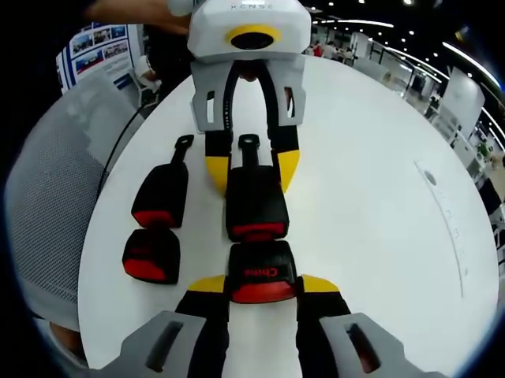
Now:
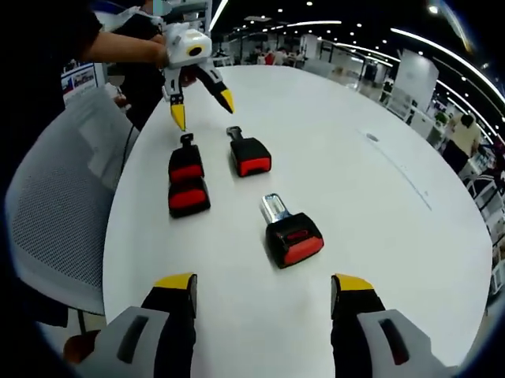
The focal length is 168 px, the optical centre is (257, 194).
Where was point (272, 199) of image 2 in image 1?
hidden
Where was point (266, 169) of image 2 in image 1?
[275, 236]
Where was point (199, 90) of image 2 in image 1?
hidden
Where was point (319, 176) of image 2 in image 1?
[357, 253]
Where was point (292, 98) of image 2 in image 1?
[341, 101]
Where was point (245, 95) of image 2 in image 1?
hidden
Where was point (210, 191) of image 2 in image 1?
[182, 253]
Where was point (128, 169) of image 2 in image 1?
[112, 176]
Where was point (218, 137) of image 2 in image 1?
hidden
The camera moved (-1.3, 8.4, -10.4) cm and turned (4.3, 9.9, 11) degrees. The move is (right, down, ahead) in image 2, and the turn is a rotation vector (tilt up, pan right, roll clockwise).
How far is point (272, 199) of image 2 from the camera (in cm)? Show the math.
Same point in image 1: hidden, so can't triangulate
Depth by eye: about 21.9 cm
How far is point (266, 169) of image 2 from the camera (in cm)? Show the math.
Same point in image 1: (275, 236)
Lens distortion: small
Corrected for the turn = (275, 236) rotated by (-4.3, -9.9, -11) degrees = (255, 248)
Shift in y = 248 - 169 = 79 px
Pixels from centre = 248 - 194 = 54 px
Depth = (focal length * move down - pixels from centre * move ahead) / shift = (168 * 8.4 - 54 * (-10.4)) / 79 = (1411.2 - (-561.6)) / 79 = 1972.8 / 79 = 25.0 cm
